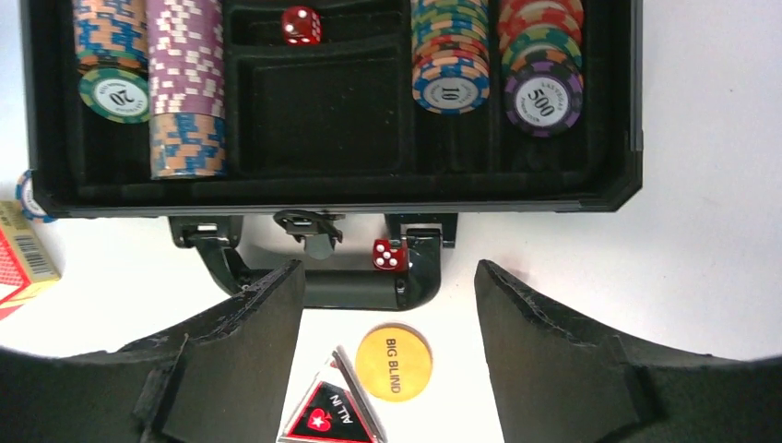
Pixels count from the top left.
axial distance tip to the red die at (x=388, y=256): 4.8 cm
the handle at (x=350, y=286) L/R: left
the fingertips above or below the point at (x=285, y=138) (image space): below
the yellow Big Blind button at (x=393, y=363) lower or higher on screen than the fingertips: lower
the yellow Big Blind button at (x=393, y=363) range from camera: 24.6 cm
